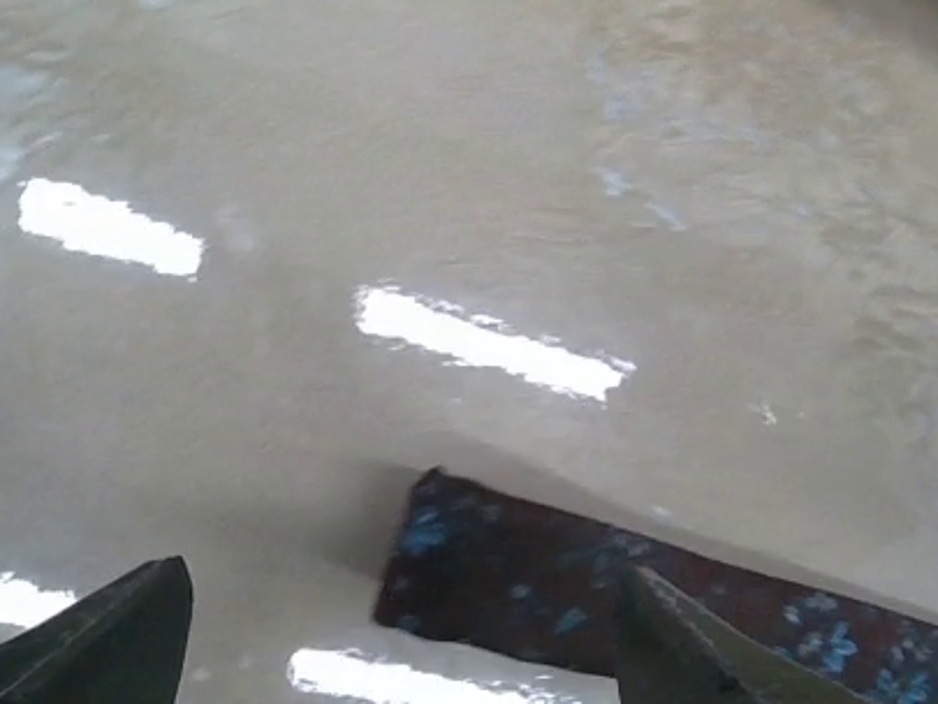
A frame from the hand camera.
Query: Would the gripper have to move left or right to meet the patterned fabric near (x=508, y=575)? Tell me briefly.
Result: For alignment with the patterned fabric near (x=508, y=575), the direction of travel is right.
Query: What is the depth value of the patterned fabric near (x=508, y=575) in inches? Tell me briefly.
Result: From the lens, the patterned fabric near (x=508, y=575) is about 7.8 inches away.
